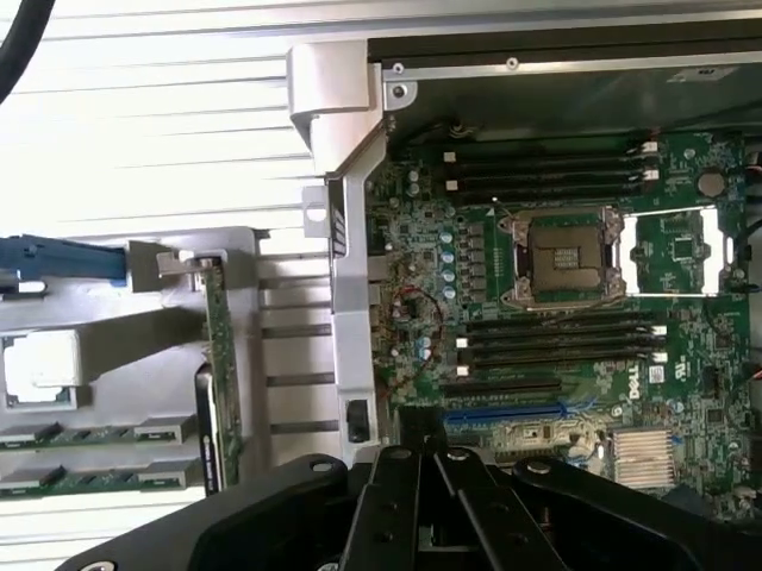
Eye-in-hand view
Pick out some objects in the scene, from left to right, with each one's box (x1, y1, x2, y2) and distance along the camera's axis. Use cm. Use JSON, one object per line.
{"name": "blue plastic part", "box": [0, 234, 127, 281], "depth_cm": 24.3}
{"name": "green expansion card", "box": [0, 459, 199, 500], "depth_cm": 35.2}
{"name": "green expansion card", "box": [0, 416, 195, 452], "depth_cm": 34.9}
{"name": "green expansion card", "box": [196, 263, 242, 492], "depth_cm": 29.9}
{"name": "green expansion card", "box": [367, 133, 754, 519], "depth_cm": 36.1}
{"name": "blue plastic part", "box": [443, 403, 567, 425], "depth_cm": 36.2}
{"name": "silver heatsink", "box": [613, 428, 675, 489], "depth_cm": 36.3}

